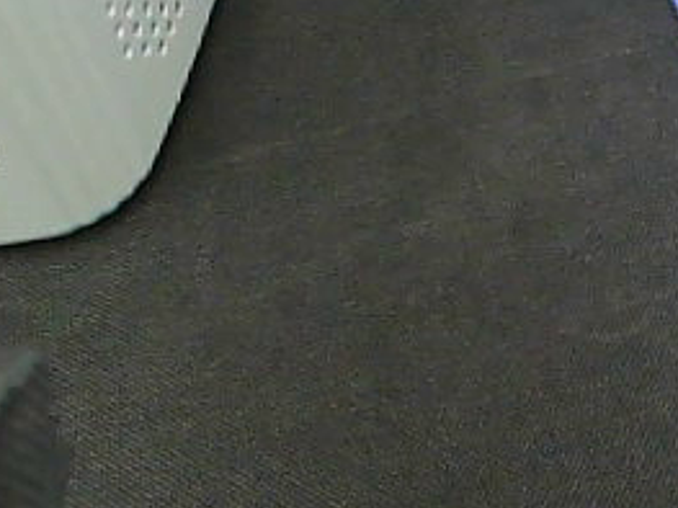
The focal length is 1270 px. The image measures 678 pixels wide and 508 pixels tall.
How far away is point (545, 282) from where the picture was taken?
0.429 metres

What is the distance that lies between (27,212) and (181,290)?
2.34 inches

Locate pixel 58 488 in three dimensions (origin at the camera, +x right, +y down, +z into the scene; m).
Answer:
(-0.026, 0.022, 0.128)

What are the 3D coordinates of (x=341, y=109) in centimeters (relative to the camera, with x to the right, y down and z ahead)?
(0.1, -5.6, 49.0)

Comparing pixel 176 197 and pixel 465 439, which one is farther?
pixel 176 197

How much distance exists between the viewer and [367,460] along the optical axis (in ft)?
1.332

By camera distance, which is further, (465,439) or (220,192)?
(220,192)

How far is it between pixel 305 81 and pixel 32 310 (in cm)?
13.3

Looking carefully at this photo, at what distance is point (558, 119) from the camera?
46.8cm

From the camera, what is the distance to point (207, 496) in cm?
41.0

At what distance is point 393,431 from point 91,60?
154 mm

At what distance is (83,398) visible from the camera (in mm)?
439

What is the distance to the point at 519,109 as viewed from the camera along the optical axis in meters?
0.474

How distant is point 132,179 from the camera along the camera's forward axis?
1.544ft

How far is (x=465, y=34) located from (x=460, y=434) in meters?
0.174

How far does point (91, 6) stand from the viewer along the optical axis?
0.413m

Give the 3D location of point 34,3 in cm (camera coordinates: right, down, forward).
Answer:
(-9.1, -7.5, 38.6)

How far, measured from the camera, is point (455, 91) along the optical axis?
486 mm

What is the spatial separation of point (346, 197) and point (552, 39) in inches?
4.18
